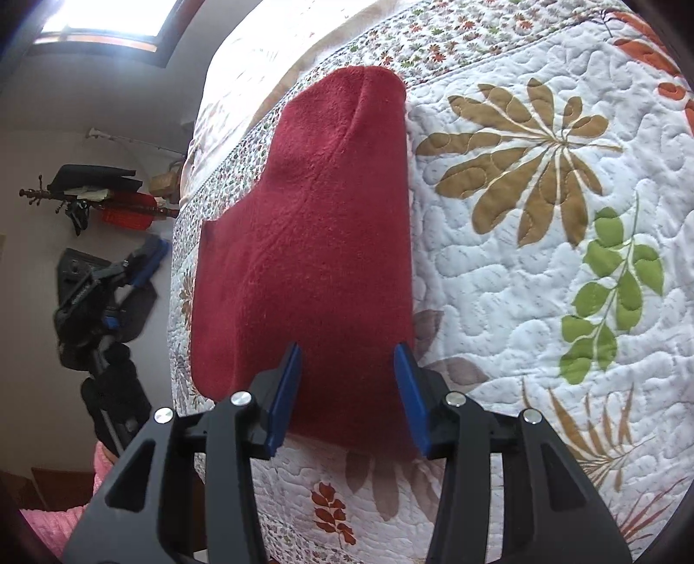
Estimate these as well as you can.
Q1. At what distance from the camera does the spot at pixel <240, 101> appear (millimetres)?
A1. Around 490 millimetres.

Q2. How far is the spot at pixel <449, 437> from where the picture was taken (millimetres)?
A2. It's 65 millimetres away.

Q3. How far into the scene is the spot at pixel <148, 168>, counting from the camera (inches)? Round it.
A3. It's roughly 70 inches from the lens.

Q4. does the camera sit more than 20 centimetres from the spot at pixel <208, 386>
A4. Yes.

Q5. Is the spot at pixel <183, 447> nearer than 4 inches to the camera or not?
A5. Yes.

